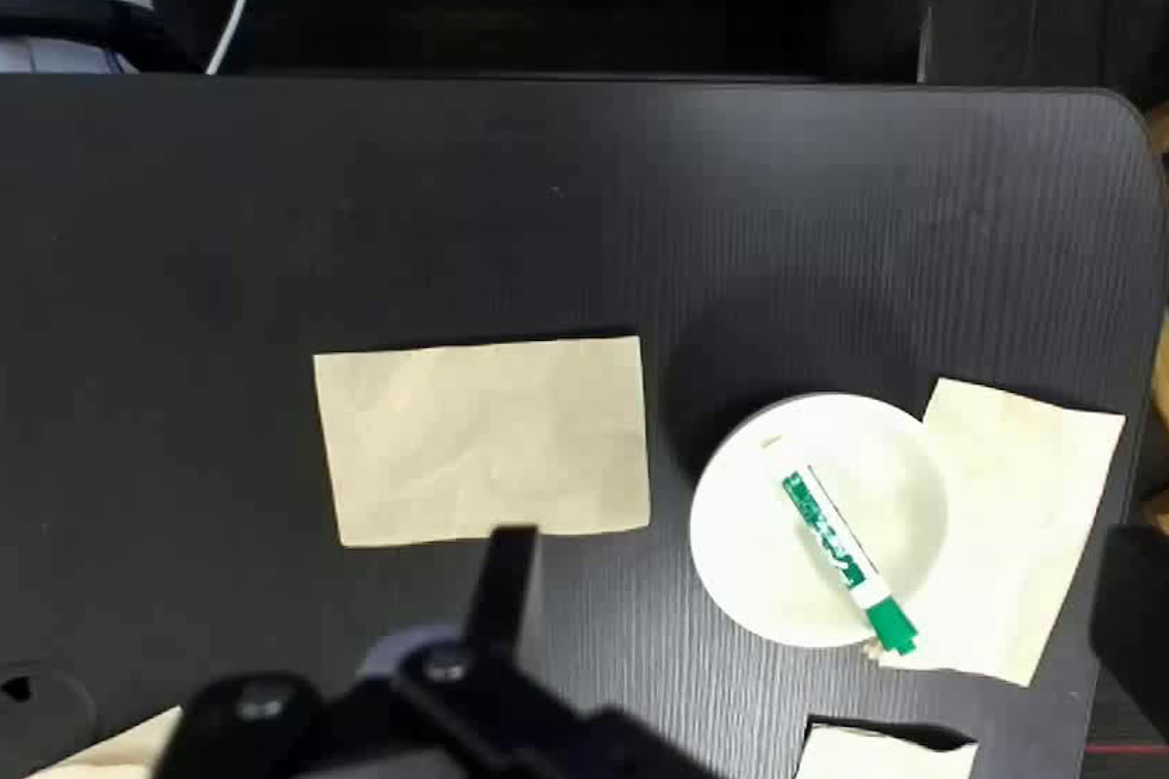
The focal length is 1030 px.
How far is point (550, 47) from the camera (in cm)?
128.3
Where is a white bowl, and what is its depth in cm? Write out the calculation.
Pixel: (772, 583)
Edges: (689, 520), (947, 520)
Apparent span = 947 − 689 = 258 px
Real span ≈ 13.0 cm
Distance from the camera = focal length × real span ÷ apparent span = 1030 × 13.0 ÷ 258 = 51.9 cm
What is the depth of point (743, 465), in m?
0.537
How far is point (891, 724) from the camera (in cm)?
60.3
